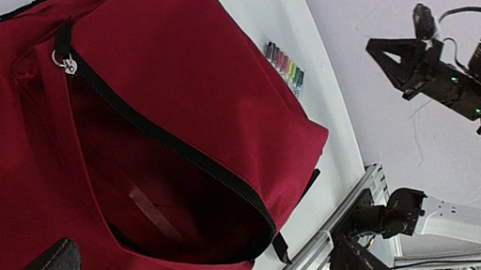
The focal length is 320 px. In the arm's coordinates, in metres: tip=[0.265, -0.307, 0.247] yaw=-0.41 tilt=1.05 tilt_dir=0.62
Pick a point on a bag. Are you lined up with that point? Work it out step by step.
Bag: pixel (166, 88)
Going straight down, the gripper lands at: (75, 231)
Gap right in the image: about 0.030 m
Gap up in the image: about 0.092 m
Image right, in the arm's axes = (cos(yaw), sin(yaw)) = (cos(-0.41), sin(-0.41)) = (0.917, -0.399)
Image up, in the arm's axes = (-sin(yaw), cos(yaw)) = (0.399, 0.917)
Move = gap right * image right + gap up * image up = 0.030 * (0.917, -0.399) + 0.092 * (0.399, 0.917) = (0.064, 0.072) m
Goal = tip + move = (0.265, -0.307) + (0.064, 0.072) = (0.329, -0.235) m
Length of the move = sqrt(0.064^2 + 0.072^2) = 0.096 m
Lined up (within 0.02 m)? 0.096 >= 0.02, so no
